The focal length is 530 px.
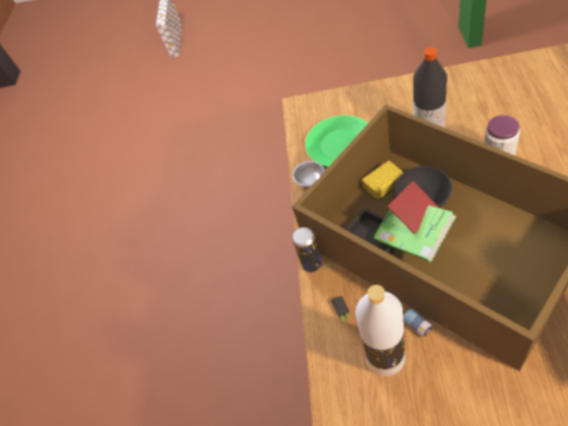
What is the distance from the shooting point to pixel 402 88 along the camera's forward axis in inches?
65.49

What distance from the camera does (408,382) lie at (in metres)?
1.121

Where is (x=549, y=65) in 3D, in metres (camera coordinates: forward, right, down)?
(1.592, 0.831, -0.464)

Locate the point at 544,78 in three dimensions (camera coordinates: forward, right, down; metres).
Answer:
(1.563, 0.801, -0.415)

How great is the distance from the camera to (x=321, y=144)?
1.586 meters

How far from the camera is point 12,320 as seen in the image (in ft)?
8.623

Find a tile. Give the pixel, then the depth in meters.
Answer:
(411, 207), 1.236 meters

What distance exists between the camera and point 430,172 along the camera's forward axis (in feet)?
4.574

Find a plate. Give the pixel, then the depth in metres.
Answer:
[332,137], 1.595 metres

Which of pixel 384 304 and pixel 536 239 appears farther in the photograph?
pixel 536 239

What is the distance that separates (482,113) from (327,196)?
1.883 ft

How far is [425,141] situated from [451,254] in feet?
1.023

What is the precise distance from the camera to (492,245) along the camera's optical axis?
1267mm

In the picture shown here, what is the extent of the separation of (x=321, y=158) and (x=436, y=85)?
1.303ft

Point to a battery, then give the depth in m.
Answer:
(417, 322), 1.162 m

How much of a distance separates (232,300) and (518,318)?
1503 millimetres

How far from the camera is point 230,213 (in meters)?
2.738

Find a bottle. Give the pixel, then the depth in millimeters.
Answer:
(382, 331), 954 millimeters

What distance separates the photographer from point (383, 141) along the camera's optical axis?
1.454 metres
